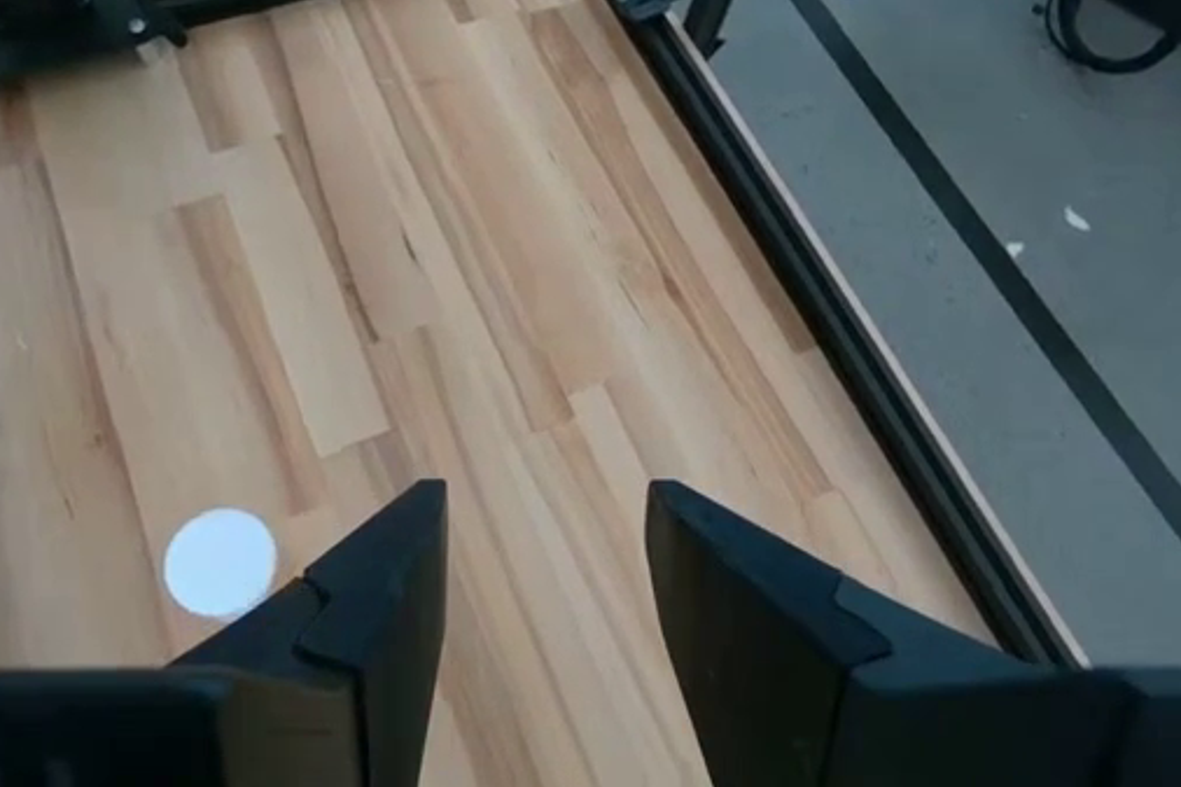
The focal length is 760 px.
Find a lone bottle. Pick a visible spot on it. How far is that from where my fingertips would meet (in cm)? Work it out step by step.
Where the fingertips would meet: pixel (559, 508), depth ≈ 10.9 cm
Lone bottle: pixel (220, 563), depth ≈ 30.9 cm
Forward = object depth - fingertip depth = 30.9 - 10.9 = 20.0 cm
Right of the fingertips ≈ -11.9 cm
Down from the fingertips ≈ 5.7 cm
Total distance = sqrt(forward^2 + right^2 + down^2) = sqrt(20.0^2 + (-11.9)^2 + 5.7^2) = 24.0 cm
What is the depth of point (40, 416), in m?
0.40
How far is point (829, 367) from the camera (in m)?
0.45
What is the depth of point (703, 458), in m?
0.42
